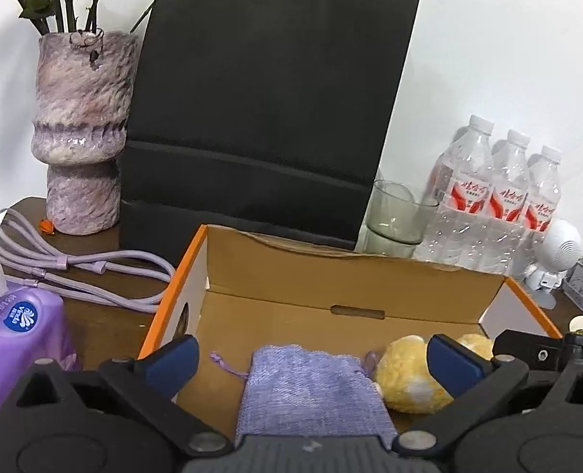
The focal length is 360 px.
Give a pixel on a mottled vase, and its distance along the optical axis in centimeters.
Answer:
(79, 129), 32.5 centimeters

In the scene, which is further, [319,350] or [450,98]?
[450,98]

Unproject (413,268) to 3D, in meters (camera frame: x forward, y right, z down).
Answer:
(0.338, 0.120, 0.031)

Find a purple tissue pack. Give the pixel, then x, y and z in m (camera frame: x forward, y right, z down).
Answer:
[13, 344], at (0.149, -0.156, 0.058)

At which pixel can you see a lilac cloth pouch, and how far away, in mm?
(310, 397), 224 mm

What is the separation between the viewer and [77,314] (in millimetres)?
276

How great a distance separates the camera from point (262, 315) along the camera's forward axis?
0.332 m

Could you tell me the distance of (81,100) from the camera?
310 millimetres

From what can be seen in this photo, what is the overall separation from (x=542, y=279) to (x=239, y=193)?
0.465 metres

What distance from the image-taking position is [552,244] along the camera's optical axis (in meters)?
0.427

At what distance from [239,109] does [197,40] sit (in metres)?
0.081

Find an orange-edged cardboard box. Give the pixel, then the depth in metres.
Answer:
[339, 282], 0.345 metres

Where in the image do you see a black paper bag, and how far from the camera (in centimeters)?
(262, 120), 32.8 centimeters

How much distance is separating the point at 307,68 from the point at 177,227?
204 millimetres

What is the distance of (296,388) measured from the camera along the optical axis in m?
0.233

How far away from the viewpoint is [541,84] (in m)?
0.387

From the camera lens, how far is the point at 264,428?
0.194m

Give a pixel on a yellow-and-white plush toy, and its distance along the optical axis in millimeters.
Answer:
(404,383), 228 millimeters

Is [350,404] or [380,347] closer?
[350,404]

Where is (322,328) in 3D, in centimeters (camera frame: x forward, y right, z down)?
(33.2, 2.9, 8.7)

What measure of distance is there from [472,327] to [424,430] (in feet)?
1.195

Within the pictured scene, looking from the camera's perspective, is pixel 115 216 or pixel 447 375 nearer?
pixel 447 375

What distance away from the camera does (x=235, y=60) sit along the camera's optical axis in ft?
1.005
